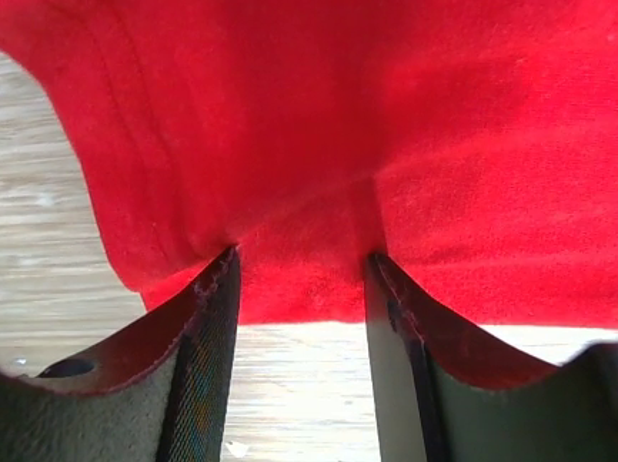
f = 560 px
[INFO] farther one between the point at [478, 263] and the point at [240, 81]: The point at [478, 263]
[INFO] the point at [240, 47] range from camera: 0.11m
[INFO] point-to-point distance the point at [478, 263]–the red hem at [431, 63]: 0.06m
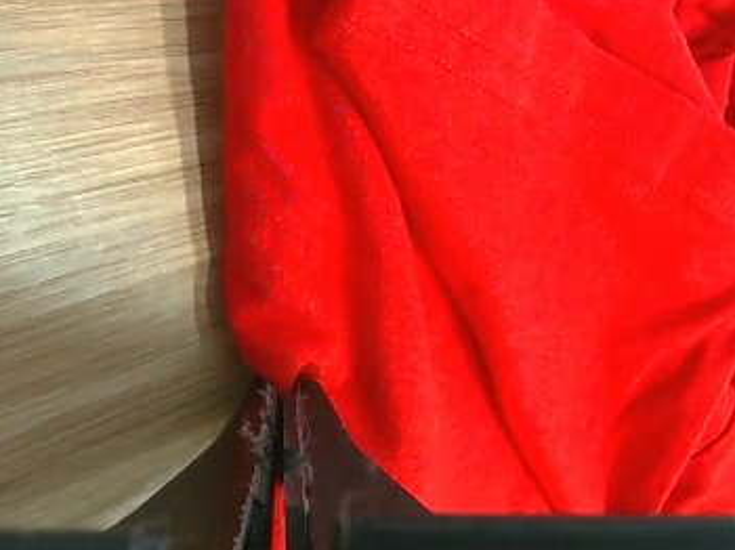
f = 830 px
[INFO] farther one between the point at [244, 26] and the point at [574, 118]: The point at [574, 118]
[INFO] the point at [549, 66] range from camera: 0.18m
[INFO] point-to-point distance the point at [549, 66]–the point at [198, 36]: 0.08m
